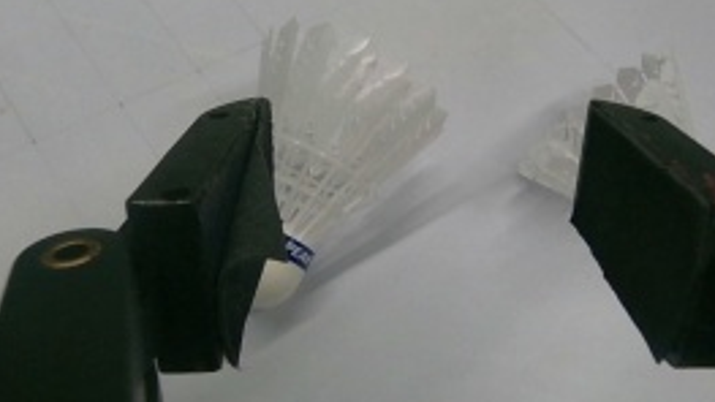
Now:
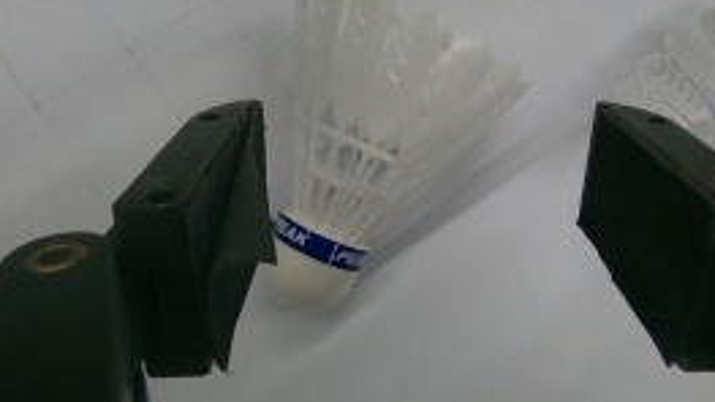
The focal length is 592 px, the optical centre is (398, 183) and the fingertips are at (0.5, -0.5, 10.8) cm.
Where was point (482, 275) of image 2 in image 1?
[418, 294]
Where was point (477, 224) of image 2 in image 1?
[413, 250]
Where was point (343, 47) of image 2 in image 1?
[296, 69]
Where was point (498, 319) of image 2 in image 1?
[433, 333]
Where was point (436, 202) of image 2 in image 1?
[376, 231]
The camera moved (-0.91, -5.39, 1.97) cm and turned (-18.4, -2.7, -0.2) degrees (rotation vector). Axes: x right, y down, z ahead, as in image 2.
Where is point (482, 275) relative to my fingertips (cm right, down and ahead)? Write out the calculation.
Match in image 1: (418, 294)
Lens distortion: small
Corrected for the turn = (418, 294) rotated by (18.4, 2.7, 0.2) degrees = (446, 102)
Parallax in y = 102 - 275 = -173 px
Pixels from centre = 102 - 183 = -81 px
Depth = (focal length * move down - pixels from centre * move ahead) / parallax = (592 * (-5.39) - (-81) * 1.97) / (-173) = (-3190.88 - (-159.57)) / (-173) = -3031.31 / (-173) = 17.5 cm
Right of the camera = (x - centre x) * depth / focal length = (482 - 398) * 17.5 / 592 = 2.5 cm
Down from the camera = (y - centre y) * depth / focal length = (275 - 183) * 17.5 / 592 = 2.7 cm
Offset = (right, down, depth) - fingertips = (2.5, 2.7, 17.5) - (0.5, -0.5, 10.8) = (2.0, 3.2, 6.7) cm
If I closed now, would that point be between the fingertips? no
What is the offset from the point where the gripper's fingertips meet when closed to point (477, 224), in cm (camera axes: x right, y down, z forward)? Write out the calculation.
Match in image 1: (413, 250)
Lens distortion: small
Corrected for the turn = (413, 250) rotated by (18.4, 2.7, 0.2) degrees = (442, 58)
Parallax in y = 58 - 224 = -166 px
Pixels from centre = 58 - 183 = -125 px
Depth = (focal length * move down - pixels from centre * move ahead) / parallax = (592 * (-5.39) - (-125) * 1.97) / (-166) = (-3190.88 - (-246.25)) / (-166) = -2944.63 / (-166) = 17.7 cm
Right of the camera = (x - centre x) * depth / focal length = (477 - 398) * 17.7 / 592 = 2.4 cm
Down from the camera = (y - centre y) * depth / focal length = (224 - 183) * 17.7 / 592 = 1.2 cm
Offset = (right, down, depth) - fingertips = (2.4, 1.2, 17.7) - (0.5, -0.5, 10.8) = (1.9, 1.7, 6.9) cm
If I closed now, would that point be between the fingertips? no
